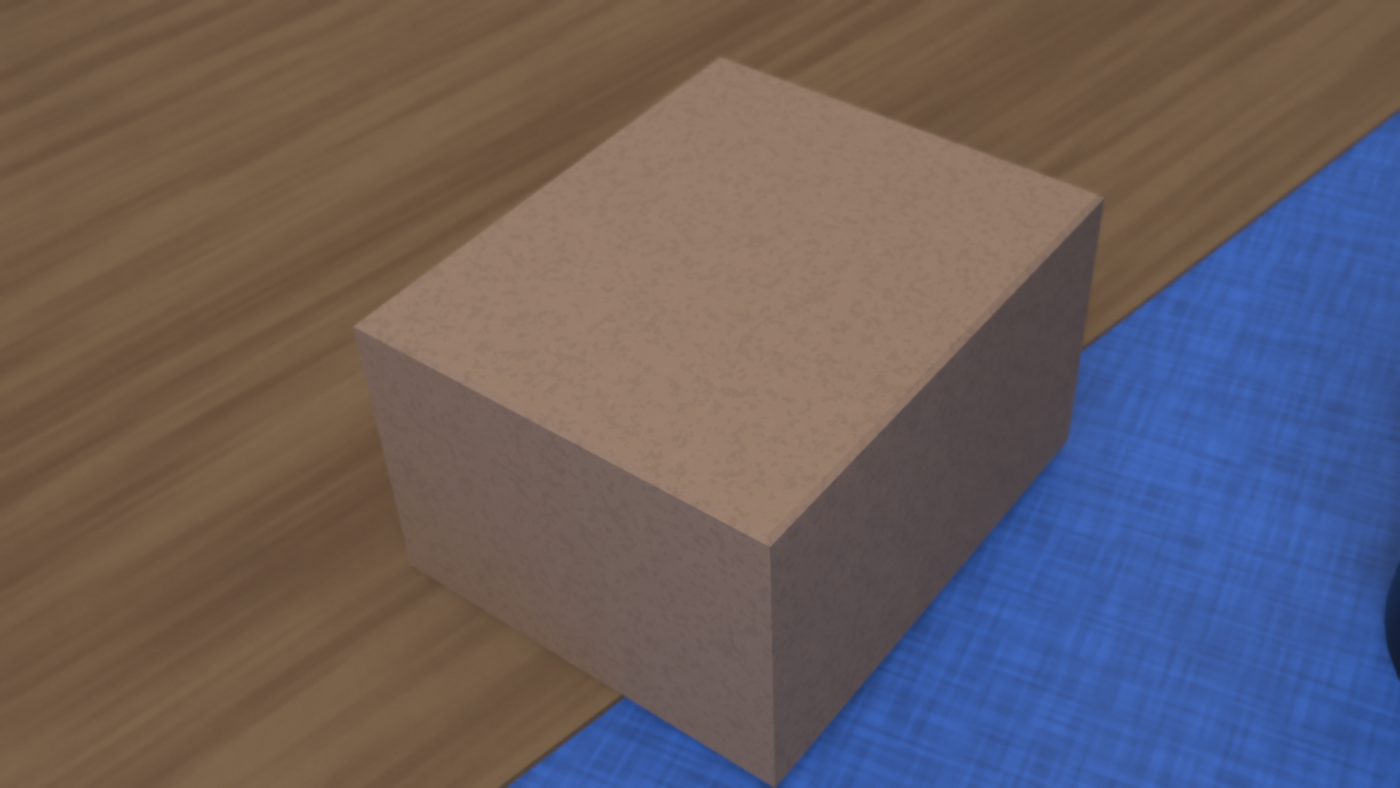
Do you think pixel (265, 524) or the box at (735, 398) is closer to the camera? The box at (735, 398)
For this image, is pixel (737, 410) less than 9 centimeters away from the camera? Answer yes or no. No
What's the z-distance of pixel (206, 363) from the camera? 28.4 centimeters
